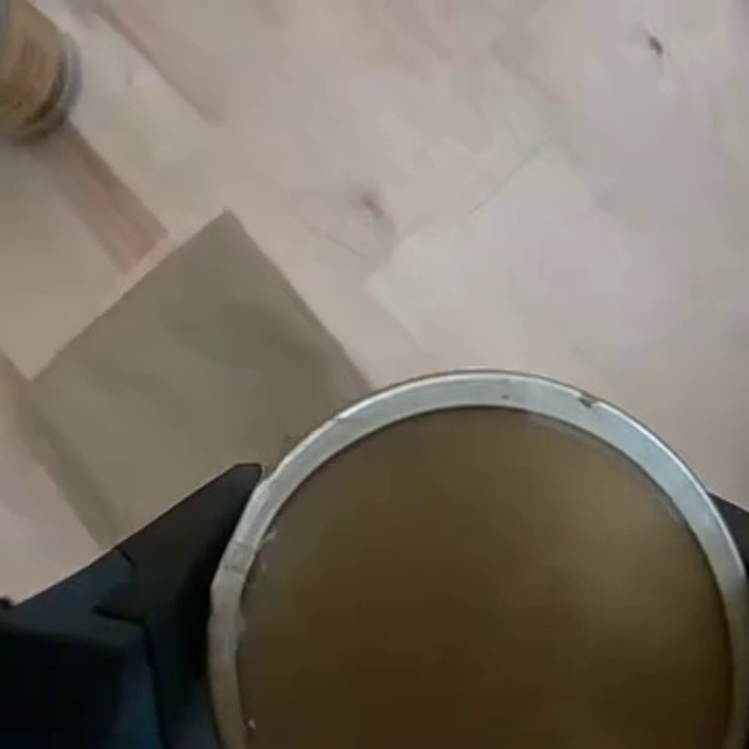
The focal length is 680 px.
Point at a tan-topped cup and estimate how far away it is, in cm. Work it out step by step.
Location: (483, 562)
Opposite edges: (223, 559), (739, 559)
Size in pixels = 739 − 223 = 516 px
Physical size ≈ 5.5 cm
Depth = focal length × physical size ÷ size in pixels = 680 × 5.5 ÷ 516 = 7.2 cm
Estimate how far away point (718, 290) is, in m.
0.267
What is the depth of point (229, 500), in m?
0.088
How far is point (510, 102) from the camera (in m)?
0.279
